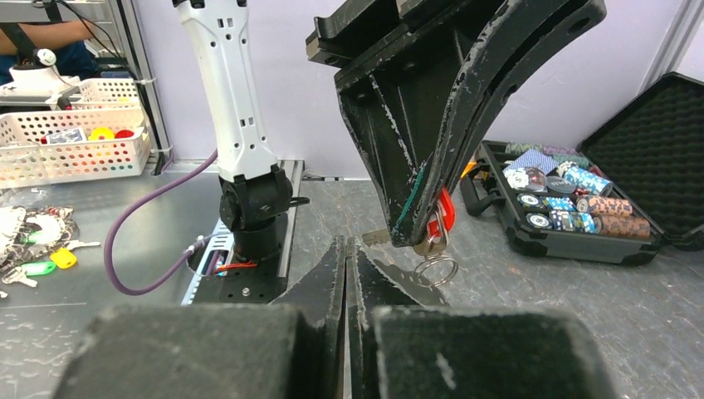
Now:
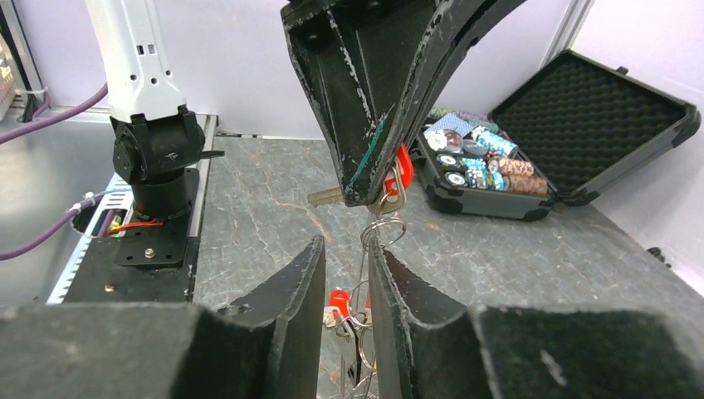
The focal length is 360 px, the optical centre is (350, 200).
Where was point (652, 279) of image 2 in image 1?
out of view
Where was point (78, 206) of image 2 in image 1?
[192, 248]
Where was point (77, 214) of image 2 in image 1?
[191, 255]
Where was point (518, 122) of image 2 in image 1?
[613, 154]
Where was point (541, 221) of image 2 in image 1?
[646, 267]
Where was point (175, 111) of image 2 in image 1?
[268, 170]
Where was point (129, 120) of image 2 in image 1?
[232, 180]
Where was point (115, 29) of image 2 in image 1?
[225, 109]
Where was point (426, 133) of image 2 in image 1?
[505, 171]
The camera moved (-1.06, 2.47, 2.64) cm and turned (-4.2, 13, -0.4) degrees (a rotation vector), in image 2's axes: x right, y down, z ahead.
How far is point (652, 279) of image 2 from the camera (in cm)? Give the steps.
Same point in image 1: out of view, so can't triangulate
Depth by eye ≈ 53.5 cm
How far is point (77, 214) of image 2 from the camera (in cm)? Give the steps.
Same point in image 1: (191, 255)
Lens distortion: small
Without the rotation = (191, 255) rotated by (4.2, -13, 0.4) degrees = (82, 232)
Shift in y = 232 - 214 = 18 px
Pixels from centre = 232 - 200 = 32 px
Depth = (focal length · move down - pixels from centre · move ahead) / shift = (360 · 2.47 - 32 · 2.64) / 18 = (889.2 - 84.48) / 18 = 804.72 / 18 = 44.7 cm
